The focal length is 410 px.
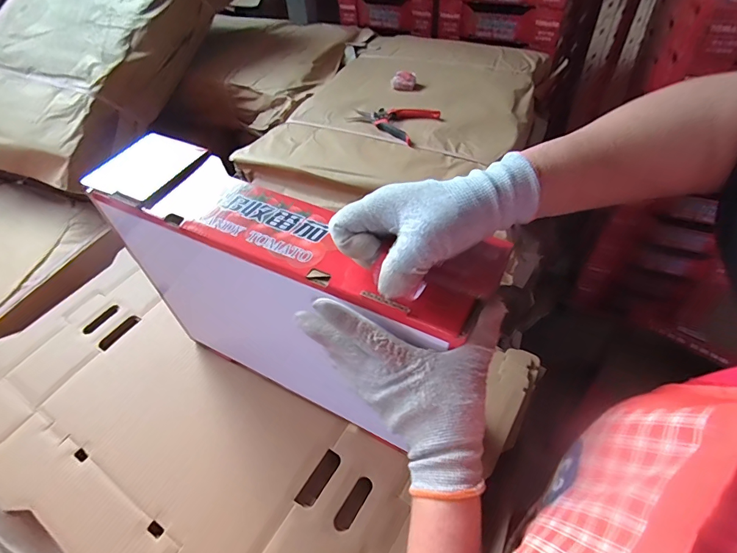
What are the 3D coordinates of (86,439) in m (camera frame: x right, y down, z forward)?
(-0.376, 0.217, 0.545)

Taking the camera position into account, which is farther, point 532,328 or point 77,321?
point 532,328

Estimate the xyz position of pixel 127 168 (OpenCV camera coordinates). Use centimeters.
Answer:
(-24.3, -10.9, 41.2)

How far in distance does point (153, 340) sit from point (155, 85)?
0.68m

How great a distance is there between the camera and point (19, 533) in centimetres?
51.4

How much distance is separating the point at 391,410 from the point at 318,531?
0.26 m

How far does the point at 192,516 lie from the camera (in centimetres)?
48.0

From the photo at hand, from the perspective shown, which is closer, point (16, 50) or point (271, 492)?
point (271, 492)

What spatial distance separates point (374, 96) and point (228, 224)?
0.66m

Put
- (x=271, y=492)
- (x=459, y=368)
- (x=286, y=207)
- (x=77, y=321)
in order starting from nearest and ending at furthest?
(x=459, y=368), (x=286, y=207), (x=271, y=492), (x=77, y=321)

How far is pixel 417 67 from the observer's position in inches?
42.02

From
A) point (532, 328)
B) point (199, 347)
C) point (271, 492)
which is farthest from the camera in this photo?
point (532, 328)

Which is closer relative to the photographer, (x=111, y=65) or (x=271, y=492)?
(x=271, y=492)

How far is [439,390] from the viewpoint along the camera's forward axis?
10.93 inches

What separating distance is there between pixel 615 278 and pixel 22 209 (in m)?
1.69

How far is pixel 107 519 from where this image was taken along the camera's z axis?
480mm

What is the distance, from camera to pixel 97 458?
0.53m

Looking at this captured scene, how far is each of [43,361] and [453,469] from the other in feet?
2.21

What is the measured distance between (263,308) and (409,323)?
267 millimetres

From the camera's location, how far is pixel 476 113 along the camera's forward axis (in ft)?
3.04

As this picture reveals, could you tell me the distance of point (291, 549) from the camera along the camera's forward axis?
448mm

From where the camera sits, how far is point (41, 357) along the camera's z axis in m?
0.64

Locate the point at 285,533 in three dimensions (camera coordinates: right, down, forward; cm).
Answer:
(-9.3, 29.0, 46.0)
